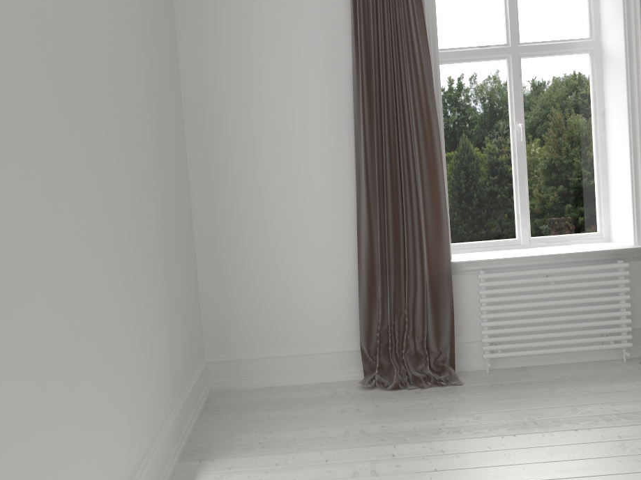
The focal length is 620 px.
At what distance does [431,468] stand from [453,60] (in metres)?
2.58

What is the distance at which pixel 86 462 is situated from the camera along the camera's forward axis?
1.73 meters

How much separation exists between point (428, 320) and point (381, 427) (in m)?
0.85

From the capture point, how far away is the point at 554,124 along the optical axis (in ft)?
13.3

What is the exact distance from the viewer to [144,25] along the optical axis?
9.19 ft

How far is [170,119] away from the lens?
324 cm

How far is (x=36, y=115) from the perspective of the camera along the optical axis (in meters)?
1.56

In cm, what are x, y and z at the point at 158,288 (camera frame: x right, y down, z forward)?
(-71, 21, 271)

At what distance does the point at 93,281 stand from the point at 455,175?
2.74 m

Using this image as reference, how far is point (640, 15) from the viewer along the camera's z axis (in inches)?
144

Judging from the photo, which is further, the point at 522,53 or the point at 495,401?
the point at 522,53

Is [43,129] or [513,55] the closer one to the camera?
[43,129]

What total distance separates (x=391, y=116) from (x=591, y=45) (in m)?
1.51

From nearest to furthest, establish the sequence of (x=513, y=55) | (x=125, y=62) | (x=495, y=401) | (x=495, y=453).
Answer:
(x=125, y=62), (x=495, y=453), (x=495, y=401), (x=513, y=55)

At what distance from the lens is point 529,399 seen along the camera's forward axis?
3.21 m

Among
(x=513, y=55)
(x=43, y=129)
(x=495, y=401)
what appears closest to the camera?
(x=43, y=129)

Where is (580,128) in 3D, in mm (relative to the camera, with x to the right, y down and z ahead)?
(1698, -729, 4060)

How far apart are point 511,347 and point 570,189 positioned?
3.84 feet

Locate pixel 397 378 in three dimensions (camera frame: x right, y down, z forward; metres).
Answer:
(0.43, 0.79, 3.53)

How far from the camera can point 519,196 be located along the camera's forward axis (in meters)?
4.05

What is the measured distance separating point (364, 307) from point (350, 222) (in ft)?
1.68

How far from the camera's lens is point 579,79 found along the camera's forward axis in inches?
159

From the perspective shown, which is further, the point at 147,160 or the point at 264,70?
the point at 264,70
